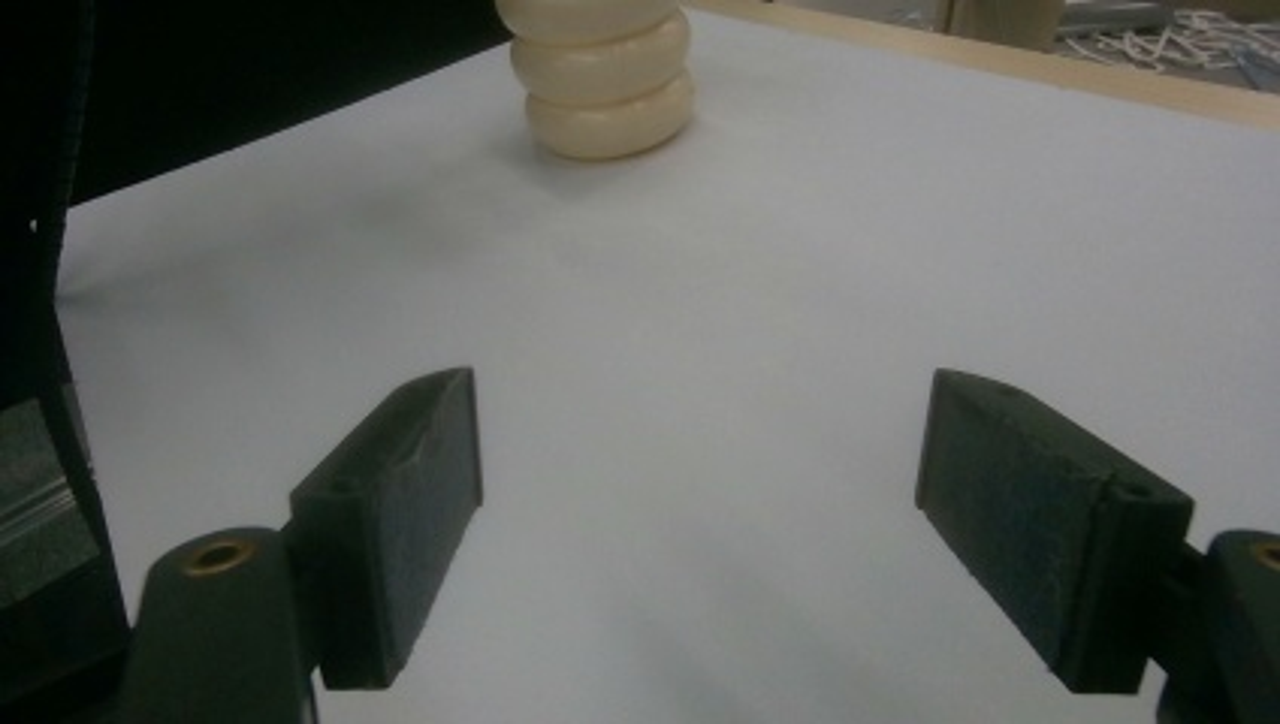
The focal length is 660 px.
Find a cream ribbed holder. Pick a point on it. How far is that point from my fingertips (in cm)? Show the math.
Where the fingertips would meet: at (691, 400), depth: about 11.2 cm
Cream ribbed holder: at (599, 49), depth: about 33.9 cm
Forward = object depth - fingertip depth = 33.9 - 11.2 = 22.7 cm
Right of the fingertips: about -2.9 cm
Down from the fingertips: about -16.8 cm
Total distance = sqrt(forward^2 + right^2 + down^2) = sqrt(22.7^2 + (-2.9)^2 + (-16.8)^2) = 28.4 cm
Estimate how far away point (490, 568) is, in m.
0.204
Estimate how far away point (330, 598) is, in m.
0.068
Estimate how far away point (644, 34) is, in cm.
34.0
